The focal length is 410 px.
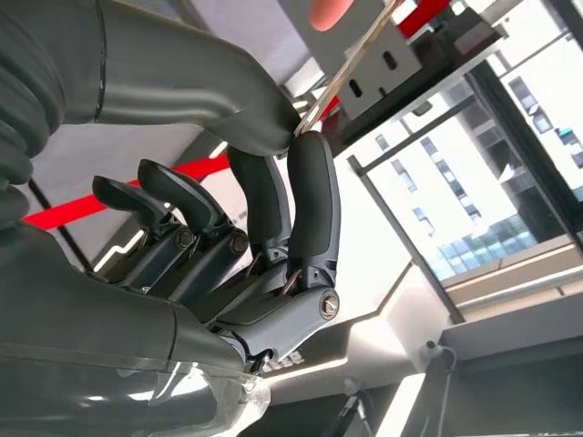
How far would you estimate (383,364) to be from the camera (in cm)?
323.3

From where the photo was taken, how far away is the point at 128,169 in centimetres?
316.0

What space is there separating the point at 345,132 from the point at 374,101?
0.328 ft

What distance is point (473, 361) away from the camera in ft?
11.175

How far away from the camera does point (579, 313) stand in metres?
2.925

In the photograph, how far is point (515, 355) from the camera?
10.589ft

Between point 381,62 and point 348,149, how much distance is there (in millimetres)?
211

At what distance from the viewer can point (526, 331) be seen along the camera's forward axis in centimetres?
315.2

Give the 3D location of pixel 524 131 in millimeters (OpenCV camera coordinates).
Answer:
(1720, -644, 2953)

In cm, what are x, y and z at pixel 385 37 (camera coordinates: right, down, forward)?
(21.4, -41.0, 91.2)

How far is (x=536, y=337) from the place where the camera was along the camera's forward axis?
311.5cm

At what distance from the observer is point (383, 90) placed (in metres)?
0.928

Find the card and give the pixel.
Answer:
(342, 76)

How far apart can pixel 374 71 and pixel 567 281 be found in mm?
3764
